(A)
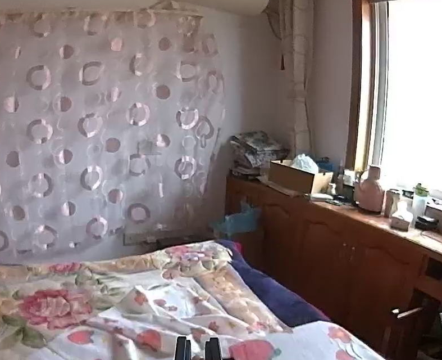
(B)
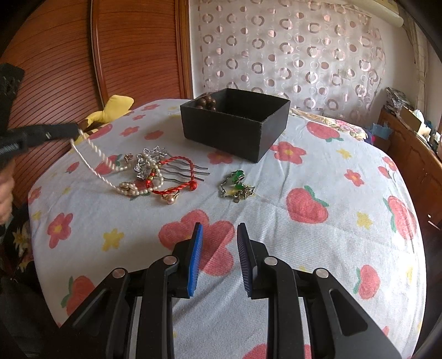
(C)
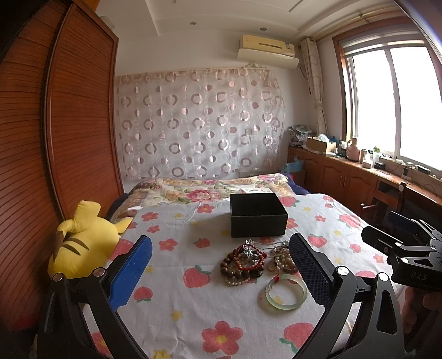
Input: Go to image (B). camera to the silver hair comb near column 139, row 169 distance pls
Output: The z-distance from the camera to the silver hair comb near column 139, row 169 is 19 cm.
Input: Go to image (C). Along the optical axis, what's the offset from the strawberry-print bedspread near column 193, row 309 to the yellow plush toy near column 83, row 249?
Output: The yellow plush toy near column 83, row 249 is farther from the camera than the strawberry-print bedspread near column 193, row 309 by 22 cm.
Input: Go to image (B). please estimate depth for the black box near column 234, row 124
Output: Along the camera's viewing axis, the black box near column 234, row 124 is 19 cm out.
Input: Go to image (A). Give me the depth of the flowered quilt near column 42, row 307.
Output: The range from the camera to the flowered quilt near column 42, row 307 is 98 cm.
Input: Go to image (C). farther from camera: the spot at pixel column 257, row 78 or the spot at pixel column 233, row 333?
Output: Given the spot at pixel column 257, row 78 and the spot at pixel column 233, row 333, the farther one from the lens is the spot at pixel column 257, row 78.
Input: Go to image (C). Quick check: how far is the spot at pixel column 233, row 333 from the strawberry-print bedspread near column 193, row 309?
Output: distance from the spot at pixel column 233, row 333 to the strawberry-print bedspread near column 193, row 309 is roughly 7 cm
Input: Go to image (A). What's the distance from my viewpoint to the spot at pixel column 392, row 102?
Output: The image puts the spot at pixel column 392, row 102 at a depth of 197 cm.
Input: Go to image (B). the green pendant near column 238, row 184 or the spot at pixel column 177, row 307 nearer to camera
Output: Checking the green pendant near column 238, row 184 against the spot at pixel column 177, row 307, the one with less depth is the spot at pixel column 177, row 307.
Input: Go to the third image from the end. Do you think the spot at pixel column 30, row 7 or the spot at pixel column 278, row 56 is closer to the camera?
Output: Of the spot at pixel column 30, row 7 and the spot at pixel column 278, row 56, the lower depth value goes to the spot at pixel column 30, row 7.
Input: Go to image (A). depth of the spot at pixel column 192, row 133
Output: The spot at pixel column 192, row 133 appears at a camera distance of 229 cm.
